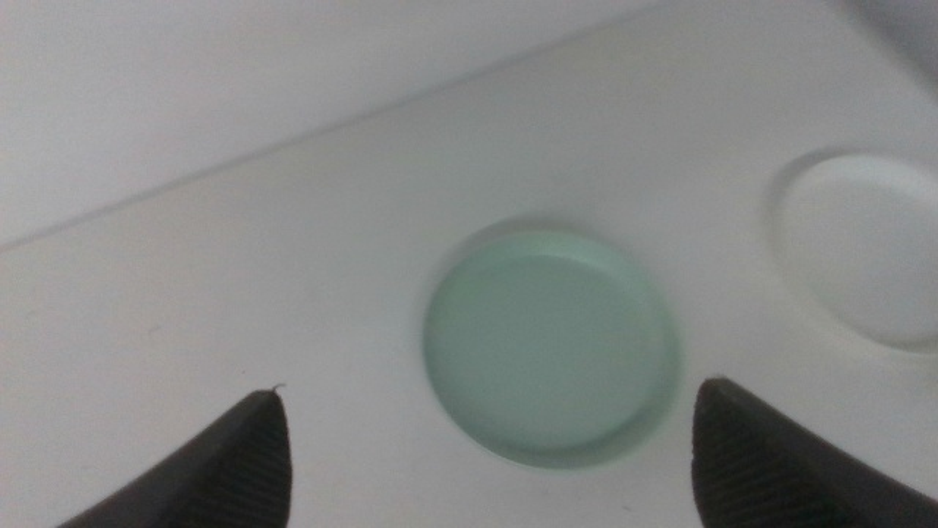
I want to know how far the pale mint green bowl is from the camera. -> About 19.3 inches.
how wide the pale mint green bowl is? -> Around 7.3 inches, I'd say.
